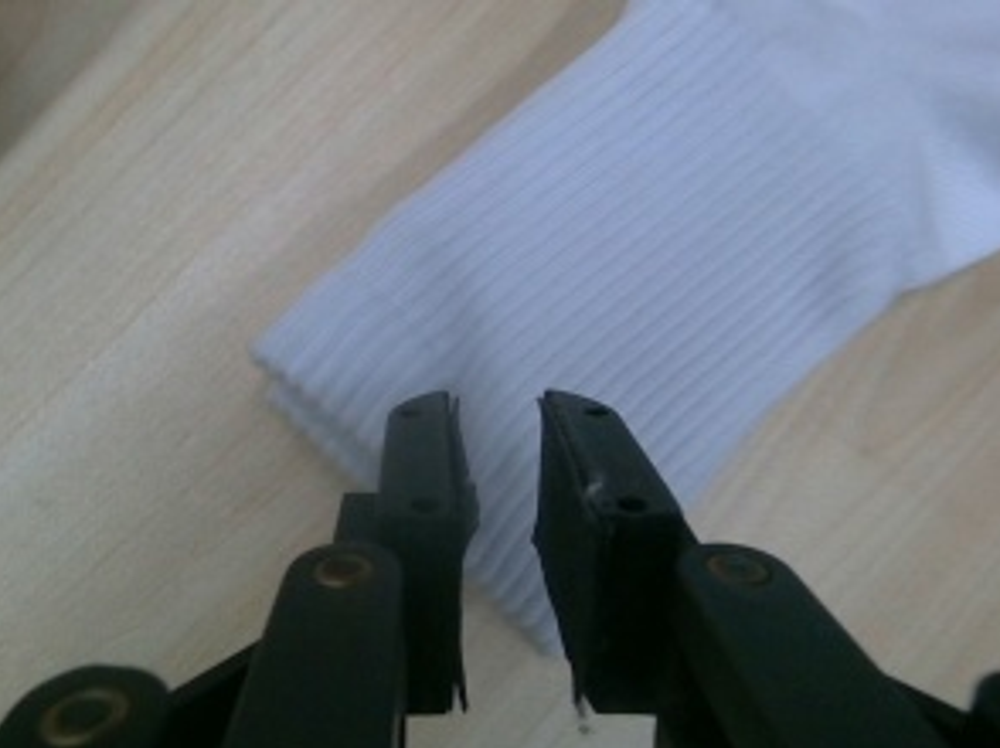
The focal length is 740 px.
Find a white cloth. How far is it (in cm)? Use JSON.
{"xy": [784, 154], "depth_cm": 14.8}
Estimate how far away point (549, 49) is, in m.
0.140
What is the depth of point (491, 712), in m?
0.138
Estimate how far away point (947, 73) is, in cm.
15.5
